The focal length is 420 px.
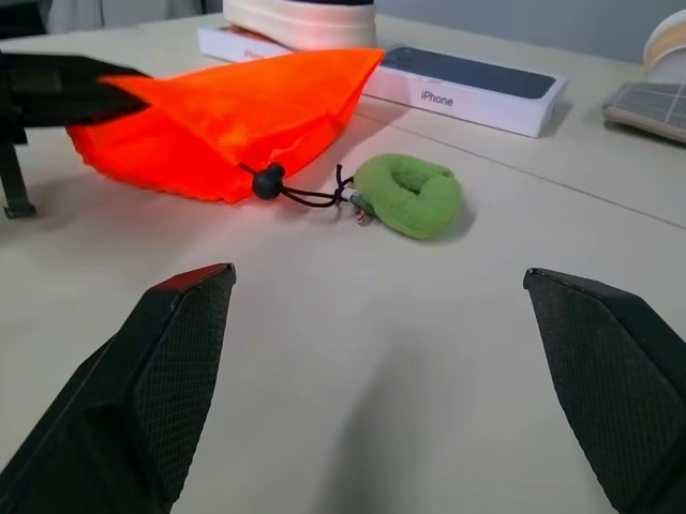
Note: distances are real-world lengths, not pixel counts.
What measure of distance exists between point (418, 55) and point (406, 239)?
0.276m

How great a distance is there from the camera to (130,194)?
240 mm

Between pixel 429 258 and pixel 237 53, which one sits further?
pixel 237 53

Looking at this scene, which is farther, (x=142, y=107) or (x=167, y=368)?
(x=142, y=107)

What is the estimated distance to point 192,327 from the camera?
0.244 feet

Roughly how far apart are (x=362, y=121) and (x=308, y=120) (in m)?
0.098

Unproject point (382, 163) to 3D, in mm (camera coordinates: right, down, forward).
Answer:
(25, -54, 239)

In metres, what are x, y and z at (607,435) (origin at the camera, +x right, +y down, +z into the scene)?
(0.045, 0.029, 0.069)

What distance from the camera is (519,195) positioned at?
0.844 feet

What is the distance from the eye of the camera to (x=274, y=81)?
295 mm

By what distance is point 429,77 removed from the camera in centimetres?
36.1

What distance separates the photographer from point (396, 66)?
380 mm

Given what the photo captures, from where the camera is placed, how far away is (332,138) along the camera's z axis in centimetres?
28.6

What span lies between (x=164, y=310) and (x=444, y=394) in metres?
0.107

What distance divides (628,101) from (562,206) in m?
0.179

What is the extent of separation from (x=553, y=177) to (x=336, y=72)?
0.562ft

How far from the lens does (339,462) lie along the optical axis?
126 mm

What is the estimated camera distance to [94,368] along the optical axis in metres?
0.060

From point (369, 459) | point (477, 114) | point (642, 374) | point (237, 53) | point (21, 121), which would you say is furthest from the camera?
point (237, 53)

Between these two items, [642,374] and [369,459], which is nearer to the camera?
[642,374]

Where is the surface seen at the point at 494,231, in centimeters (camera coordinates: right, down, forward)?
(8.4, -1.4, 22.6)

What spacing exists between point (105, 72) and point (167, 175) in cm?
5.8

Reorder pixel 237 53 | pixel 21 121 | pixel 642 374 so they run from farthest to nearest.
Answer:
pixel 237 53 → pixel 21 121 → pixel 642 374
